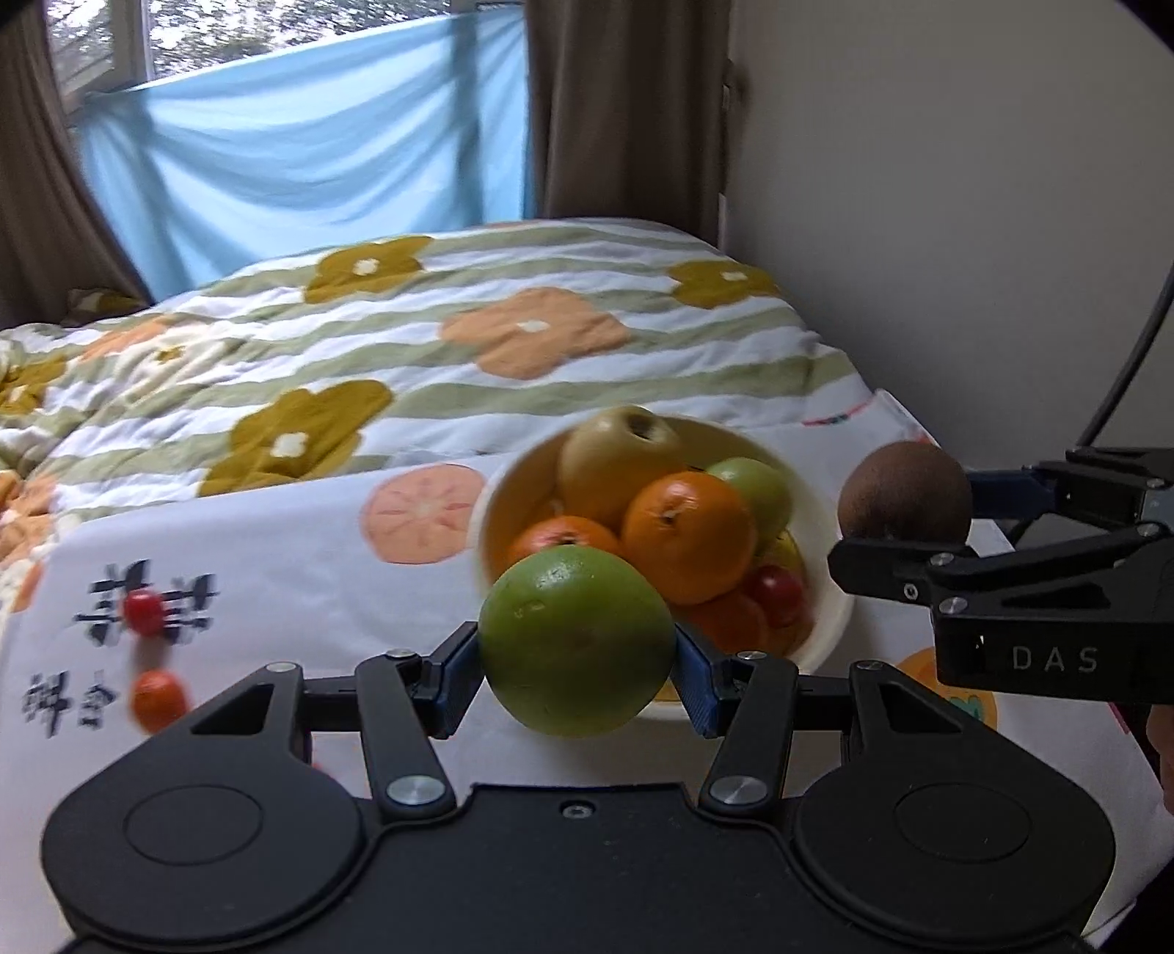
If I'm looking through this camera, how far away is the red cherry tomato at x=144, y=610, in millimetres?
Somewhere near 244 millimetres.
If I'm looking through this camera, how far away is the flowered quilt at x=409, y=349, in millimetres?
Somewhere near 790 millimetres.
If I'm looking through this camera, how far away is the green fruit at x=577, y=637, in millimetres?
Somewhere near 119 millimetres.
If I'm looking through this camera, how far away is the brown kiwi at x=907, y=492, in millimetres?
Somewhere near 150 millimetres.
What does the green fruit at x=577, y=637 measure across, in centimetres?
4.7 centimetres wide.
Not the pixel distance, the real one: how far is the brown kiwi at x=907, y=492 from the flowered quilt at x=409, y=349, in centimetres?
Approximately 77.3 centimetres.
